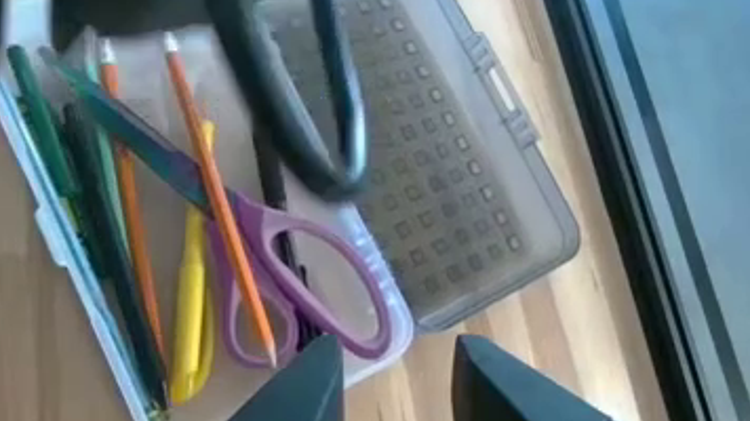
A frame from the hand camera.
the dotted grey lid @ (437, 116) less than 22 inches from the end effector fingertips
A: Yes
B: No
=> A
